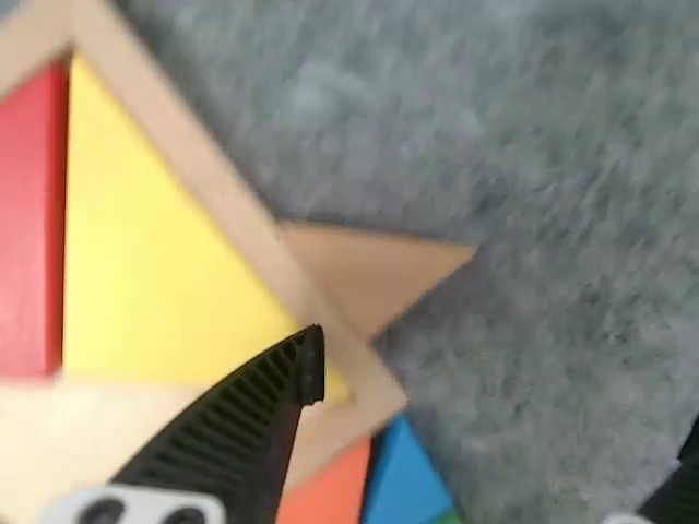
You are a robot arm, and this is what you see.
The range from the camera to the tan triangle @ 377,274 is 4.6 inches.
The camera is separated from the red triangle @ 27,218 by 4.2 inches.
Point 595,82 lies at roughly 4.7 inches from the camera.
